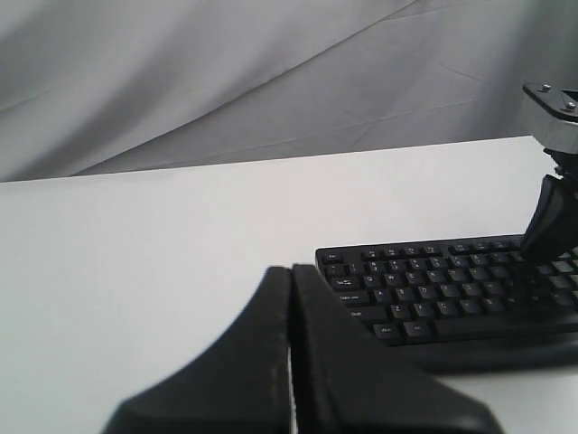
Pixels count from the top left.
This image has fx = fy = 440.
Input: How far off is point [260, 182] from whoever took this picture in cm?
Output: 58.4
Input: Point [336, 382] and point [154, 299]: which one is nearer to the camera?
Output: point [336, 382]
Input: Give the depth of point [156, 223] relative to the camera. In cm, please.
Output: 51.4
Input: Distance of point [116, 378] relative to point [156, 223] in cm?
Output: 20.7
